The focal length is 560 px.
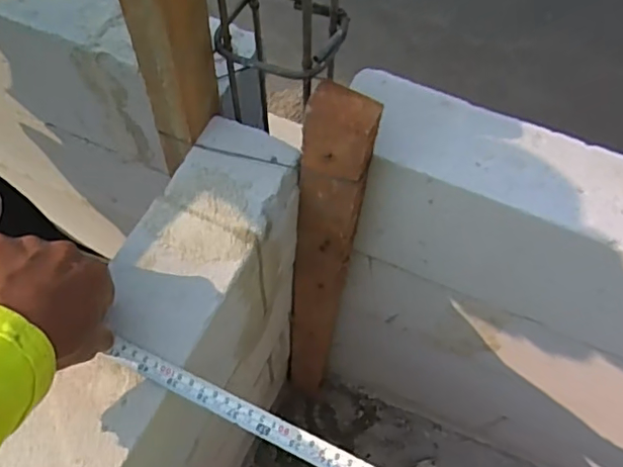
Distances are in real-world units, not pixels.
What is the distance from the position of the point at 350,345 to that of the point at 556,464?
464 mm

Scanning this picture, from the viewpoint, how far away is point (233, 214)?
0.49 m

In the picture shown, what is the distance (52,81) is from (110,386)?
39.4cm

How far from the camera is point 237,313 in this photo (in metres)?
0.52

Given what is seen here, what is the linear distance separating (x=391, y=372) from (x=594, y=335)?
60.6 cm

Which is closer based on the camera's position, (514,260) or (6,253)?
(6,253)

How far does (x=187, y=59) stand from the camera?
43.3 centimetres

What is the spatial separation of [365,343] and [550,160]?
73.3 centimetres

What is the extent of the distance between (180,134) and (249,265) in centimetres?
13.5

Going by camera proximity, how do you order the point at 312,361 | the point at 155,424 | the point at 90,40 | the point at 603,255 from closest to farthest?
1. the point at 155,424
2. the point at 603,255
3. the point at 90,40
4. the point at 312,361

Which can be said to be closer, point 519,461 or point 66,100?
point 66,100

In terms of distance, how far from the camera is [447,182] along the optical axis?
0.51 meters

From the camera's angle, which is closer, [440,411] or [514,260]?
[514,260]

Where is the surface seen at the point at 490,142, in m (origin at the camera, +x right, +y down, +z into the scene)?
(0.166, -0.085, 0.525)

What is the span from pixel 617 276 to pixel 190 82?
1.359 feet

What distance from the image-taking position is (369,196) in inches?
22.45

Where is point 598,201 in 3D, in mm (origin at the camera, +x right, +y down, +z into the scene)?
(258, -29, 506)

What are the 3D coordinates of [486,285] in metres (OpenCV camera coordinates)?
(0.199, 0.059, 0.638)

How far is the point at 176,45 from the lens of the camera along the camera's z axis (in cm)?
41.3

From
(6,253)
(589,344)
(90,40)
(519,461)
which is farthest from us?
(519,461)

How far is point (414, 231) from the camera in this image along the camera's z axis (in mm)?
597

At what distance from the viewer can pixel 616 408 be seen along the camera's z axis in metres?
0.77

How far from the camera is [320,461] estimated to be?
403 millimetres
